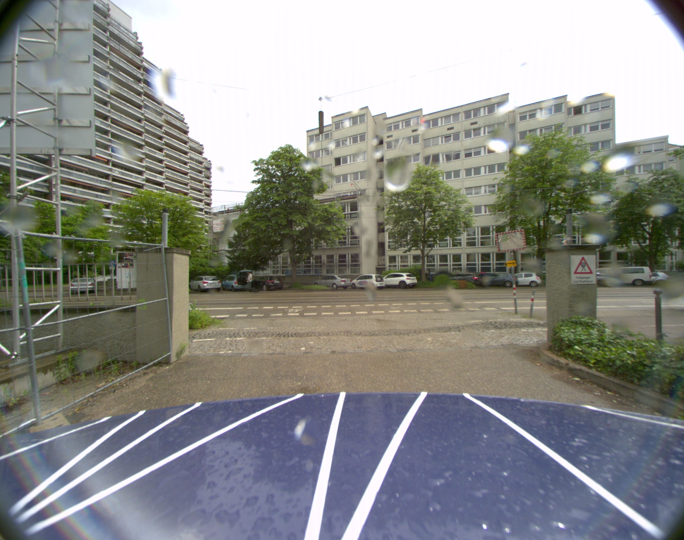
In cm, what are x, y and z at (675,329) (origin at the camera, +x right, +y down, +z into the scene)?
(921, 157, 665)

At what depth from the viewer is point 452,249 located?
116ft

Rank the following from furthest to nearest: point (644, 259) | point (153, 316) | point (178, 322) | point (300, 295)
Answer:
point (644, 259) → point (300, 295) → point (178, 322) → point (153, 316)

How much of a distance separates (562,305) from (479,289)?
66.5 feet

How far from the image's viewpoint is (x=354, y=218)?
3308 cm

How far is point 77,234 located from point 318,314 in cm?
4528

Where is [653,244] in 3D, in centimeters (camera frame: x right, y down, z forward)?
(3557, -322, 2754)

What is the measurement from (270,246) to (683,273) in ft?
95.8

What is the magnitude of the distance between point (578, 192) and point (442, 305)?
1989 cm

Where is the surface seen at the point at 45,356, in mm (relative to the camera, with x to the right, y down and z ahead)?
(-4821, 1349, 3893)

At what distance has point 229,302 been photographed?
47.5ft

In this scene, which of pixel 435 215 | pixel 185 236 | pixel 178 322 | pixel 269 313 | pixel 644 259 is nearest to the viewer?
pixel 178 322

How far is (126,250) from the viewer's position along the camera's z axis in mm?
22794

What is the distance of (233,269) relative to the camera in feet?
91.3

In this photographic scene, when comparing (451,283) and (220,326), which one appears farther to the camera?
(451,283)

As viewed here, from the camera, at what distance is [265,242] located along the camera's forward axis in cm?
2584

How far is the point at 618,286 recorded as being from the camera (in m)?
25.3

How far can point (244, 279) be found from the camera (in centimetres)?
2297

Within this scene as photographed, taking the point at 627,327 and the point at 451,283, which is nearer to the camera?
the point at 627,327

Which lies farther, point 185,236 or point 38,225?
point 38,225

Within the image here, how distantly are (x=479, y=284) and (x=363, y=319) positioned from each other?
18.7 m

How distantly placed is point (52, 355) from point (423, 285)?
81.8 feet

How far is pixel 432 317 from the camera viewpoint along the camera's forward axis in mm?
9661
